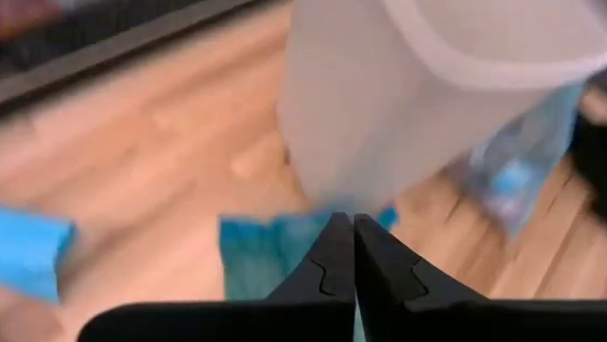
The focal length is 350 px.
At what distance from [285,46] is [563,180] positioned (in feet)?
1.67

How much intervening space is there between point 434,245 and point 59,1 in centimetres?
130.4

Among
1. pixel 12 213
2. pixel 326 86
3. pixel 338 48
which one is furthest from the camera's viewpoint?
pixel 12 213

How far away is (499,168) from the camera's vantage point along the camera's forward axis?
1.475 feet

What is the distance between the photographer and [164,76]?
0.46m

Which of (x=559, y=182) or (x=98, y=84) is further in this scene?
(x=559, y=182)

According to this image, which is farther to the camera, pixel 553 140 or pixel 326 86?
pixel 553 140

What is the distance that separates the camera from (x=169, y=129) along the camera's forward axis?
43.4 cm

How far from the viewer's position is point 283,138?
455 mm

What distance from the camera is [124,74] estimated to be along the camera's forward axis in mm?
452

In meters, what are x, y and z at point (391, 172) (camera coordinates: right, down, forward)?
(0.075, 0.001, 0.294)

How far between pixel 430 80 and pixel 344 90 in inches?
3.61

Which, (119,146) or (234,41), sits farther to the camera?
(234,41)

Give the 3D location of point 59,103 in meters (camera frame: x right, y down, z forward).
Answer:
(-0.284, -0.078, 0.417)

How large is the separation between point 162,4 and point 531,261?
2.996 ft

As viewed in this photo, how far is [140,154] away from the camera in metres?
0.41

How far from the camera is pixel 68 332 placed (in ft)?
1.07

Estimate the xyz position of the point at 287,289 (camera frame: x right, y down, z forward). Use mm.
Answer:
(-3, 21, 62)

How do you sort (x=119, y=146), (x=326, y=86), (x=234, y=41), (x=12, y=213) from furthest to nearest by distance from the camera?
(x=234, y=41) > (x=119, y=146) > (x=12, y=213) > (x=326, y=86)

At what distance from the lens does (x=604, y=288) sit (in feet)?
1.58

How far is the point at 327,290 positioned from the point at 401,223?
411 mm

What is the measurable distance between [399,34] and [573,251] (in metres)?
0.51

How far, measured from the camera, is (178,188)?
40.5cm
